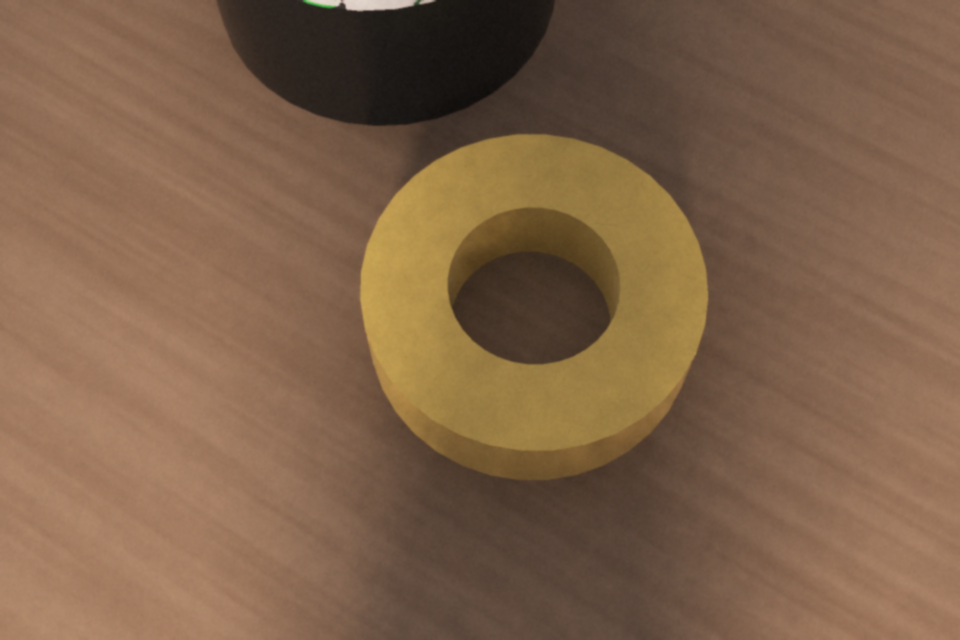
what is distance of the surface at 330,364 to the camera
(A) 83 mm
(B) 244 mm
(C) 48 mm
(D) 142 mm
B
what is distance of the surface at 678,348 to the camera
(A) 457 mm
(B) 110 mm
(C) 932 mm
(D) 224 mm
D
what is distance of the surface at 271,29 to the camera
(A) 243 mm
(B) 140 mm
A
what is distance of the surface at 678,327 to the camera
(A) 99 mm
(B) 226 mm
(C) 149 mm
B
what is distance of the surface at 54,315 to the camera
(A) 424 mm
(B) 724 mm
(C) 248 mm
C
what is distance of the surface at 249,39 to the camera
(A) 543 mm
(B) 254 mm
B
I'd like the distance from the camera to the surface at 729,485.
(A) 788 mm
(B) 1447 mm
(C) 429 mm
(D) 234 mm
D
